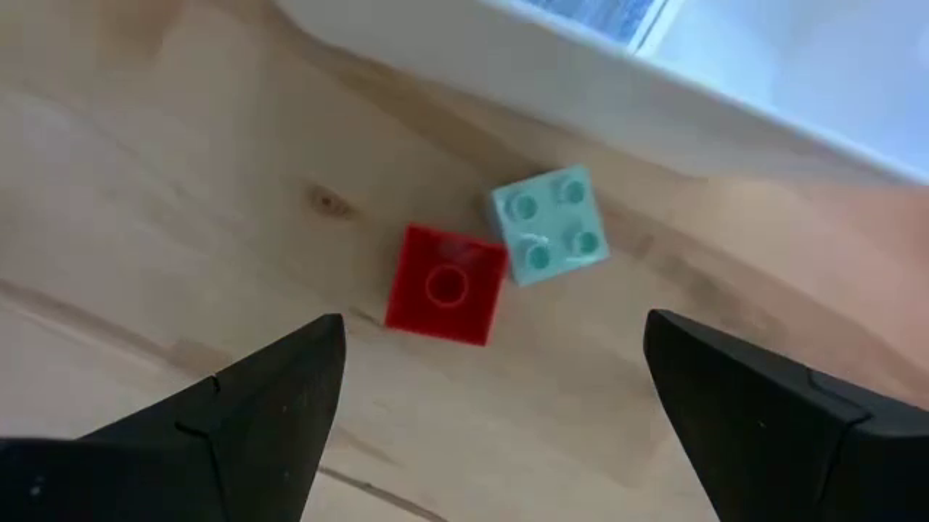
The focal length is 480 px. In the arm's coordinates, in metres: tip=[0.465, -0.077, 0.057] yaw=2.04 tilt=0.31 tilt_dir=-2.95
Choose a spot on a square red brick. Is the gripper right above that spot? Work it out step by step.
Square red brick: pixel (453, 266)
Where the gripper would land: (486, 312)
Offset right in the image ≈ -0.010 m
Offset up in the image ≈ 0.014 m
Image right, in the arm's axes = (cos(yaw), sin(yaw)) = (cos(2.04), sin(2.04)) = (-0.452, 0.892)
Image up, in the arm's axes = (-sin(yaw), cos(yaw)) = (-0.892, -0.452)
Move = offset right * image right + offset up * image up = -0.010 * (-0.452, 0.892) + 0.014 * (-0.892, -0.452) = (-0.008, -0.015) m
Goal = tip + move = (0.465, -0.077) + (-0.008, -0.015) = (0.457, -0.092) m
Distance to move = sqrt((-0.008)^2 + (-0.015)^2) = 0.017 m
Lined up (within 0.02 m)? 0.017 < 0.02, so yes
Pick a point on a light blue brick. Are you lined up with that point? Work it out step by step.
Light blue brick: pixel (546, 216)
Where the gripper would land: (486, 312)
Offset right in the image ≈ 0.019 m
Offset up in the image ≈ 0.029 m
Image right, in the arm's axes = (cos(yaw), sin(yaw)) = (cos(2.04), sin(2.04)) = (-0.452, 0.892)
Image up, in the arm's axes = (-sin(yaw), cos(yaw)) = (-0.892, -0.452)
Move = offset right * image right + offset up * image up = 0.019 * (-0.452, 0.892) + 0.029 * (-0.892, -0.452) = (-0.034, 0.004) m
Goal = tip + move = (0.465, -0.077) + (-0.034, 0.004) = (0.431, -0.073) m
Distance to move = sqrt((-0.034)^2 + 0.004^2) = 0.034 m
Lined up (within 0.02 m)? 0.034 >= 0.02, so no
